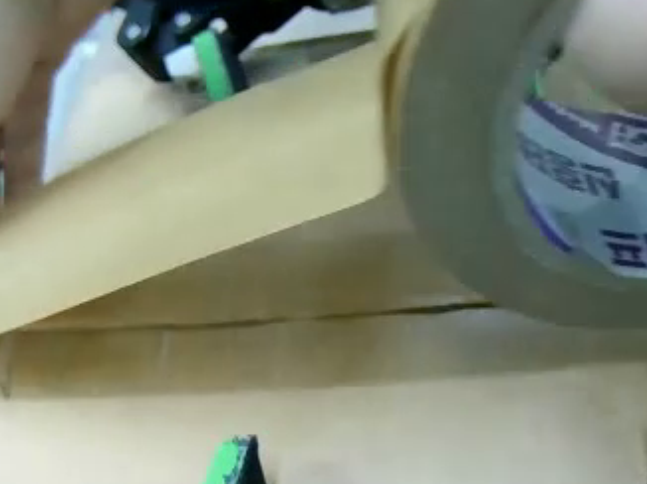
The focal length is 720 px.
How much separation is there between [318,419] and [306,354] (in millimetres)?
19

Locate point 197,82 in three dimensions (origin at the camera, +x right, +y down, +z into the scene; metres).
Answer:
(-0.048, -0.059, 0.265)

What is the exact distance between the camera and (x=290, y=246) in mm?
199

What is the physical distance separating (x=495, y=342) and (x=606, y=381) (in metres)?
0.03

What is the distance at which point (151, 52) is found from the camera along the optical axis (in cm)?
24.5

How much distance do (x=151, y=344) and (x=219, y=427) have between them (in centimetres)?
3.4

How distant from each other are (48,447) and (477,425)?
4.32 inches

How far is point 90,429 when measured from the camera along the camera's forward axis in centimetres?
17.7

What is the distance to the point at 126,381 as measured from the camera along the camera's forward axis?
0.18m

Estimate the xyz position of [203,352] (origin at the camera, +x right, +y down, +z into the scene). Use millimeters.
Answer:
(-31, 28, 183)

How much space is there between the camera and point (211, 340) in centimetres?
18.5

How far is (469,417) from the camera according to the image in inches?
6.13

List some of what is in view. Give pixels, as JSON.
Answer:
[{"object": "tape roll", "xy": [469, 22]}]

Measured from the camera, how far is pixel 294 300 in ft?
0.62

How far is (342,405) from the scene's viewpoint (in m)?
0.17
